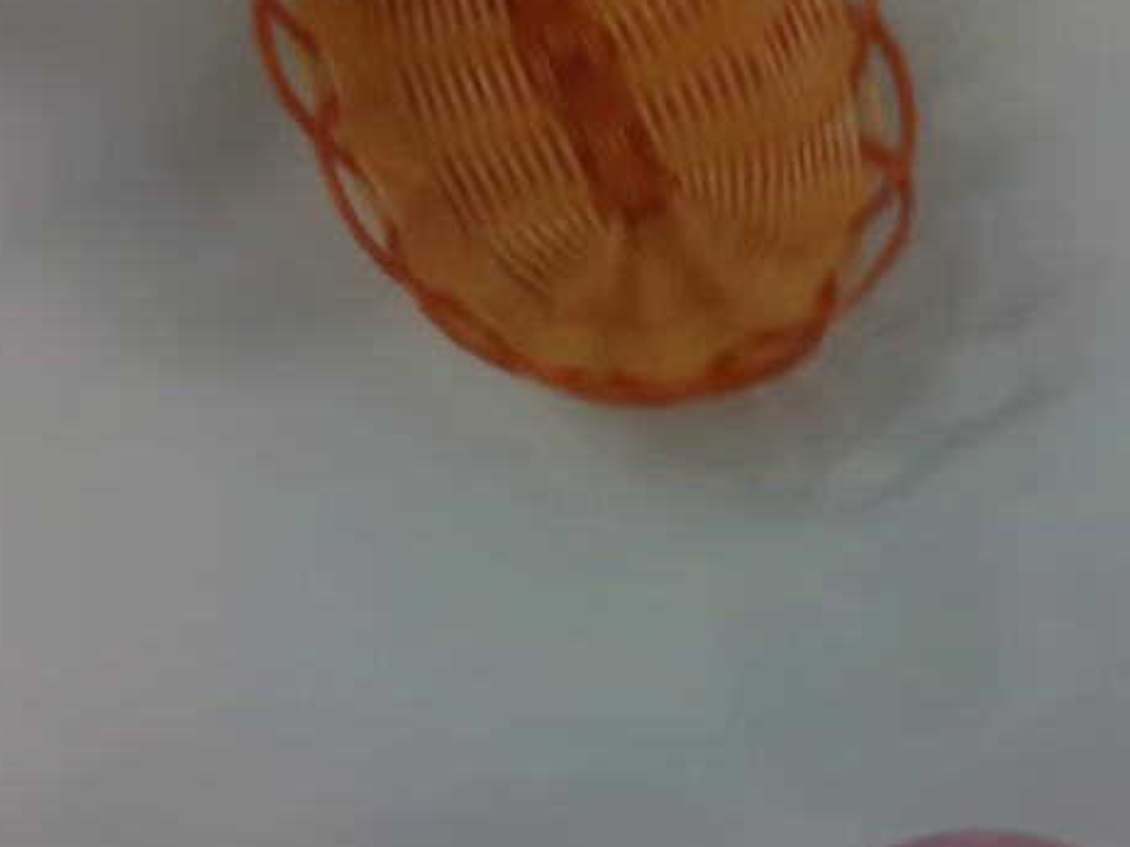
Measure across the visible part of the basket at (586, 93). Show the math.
True span ≈ 13.5 cm
Edges: (311, 136), (914, 136)
Span in the image = 914 - 311 = 603 px
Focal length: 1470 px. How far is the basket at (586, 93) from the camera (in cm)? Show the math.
Distance = focal length · true span / span in the image = 1470 · 13.5 / 603 = 32.9 cm
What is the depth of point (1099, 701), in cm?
30.9
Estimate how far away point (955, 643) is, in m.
0.312
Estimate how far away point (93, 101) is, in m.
0.343
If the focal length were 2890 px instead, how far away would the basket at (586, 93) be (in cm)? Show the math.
Distance = focal length · true span / span in the image = 2890 · 13.5 / 603 = 64.7 cm
